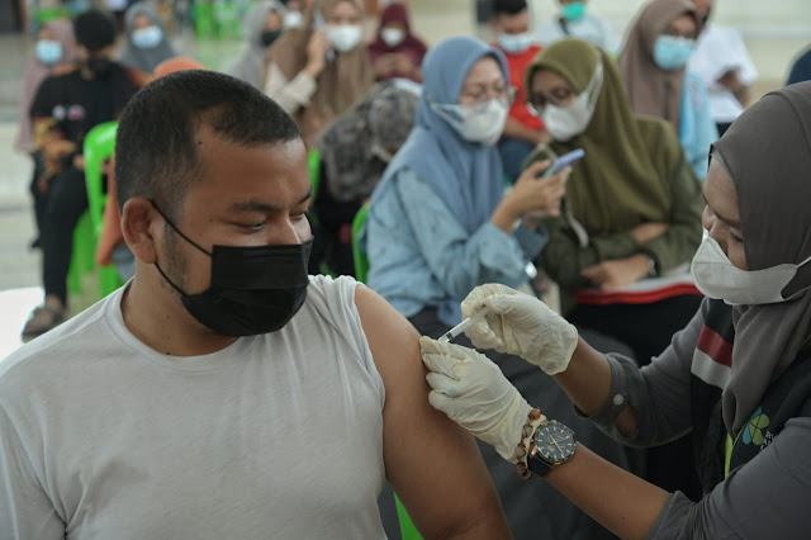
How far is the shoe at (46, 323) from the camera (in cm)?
396.5
